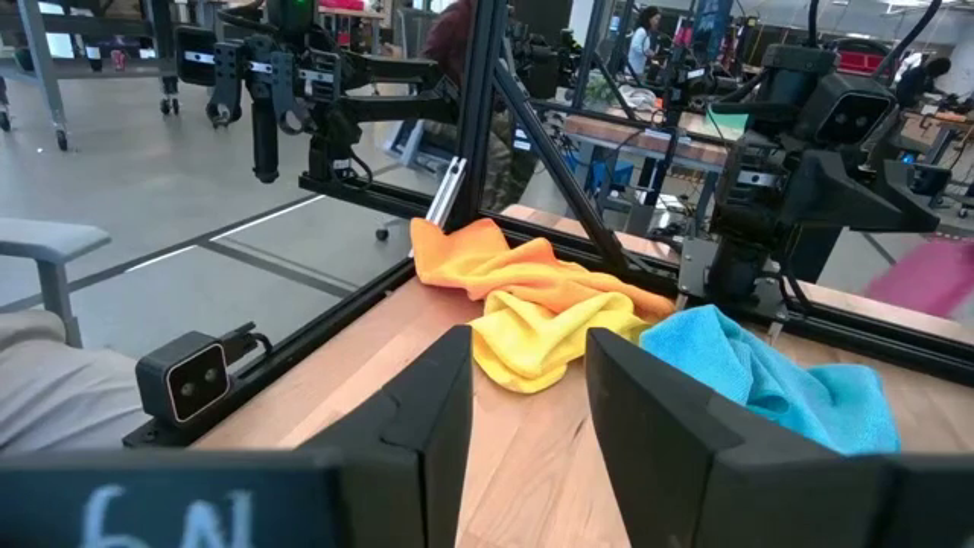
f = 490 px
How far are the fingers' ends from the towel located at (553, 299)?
36 cm in a straight line.
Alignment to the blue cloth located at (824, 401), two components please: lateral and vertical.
Move 28 cm right and 20 cm down to align with the blue cloth located at (824, 401).
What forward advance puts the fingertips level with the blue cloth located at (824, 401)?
26 cm or so.
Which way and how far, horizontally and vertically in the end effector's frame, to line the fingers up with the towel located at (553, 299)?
The alignment correction needed for the towel located at (553, 299) in the end effector's frame is 5 cm right and 13 cm down.
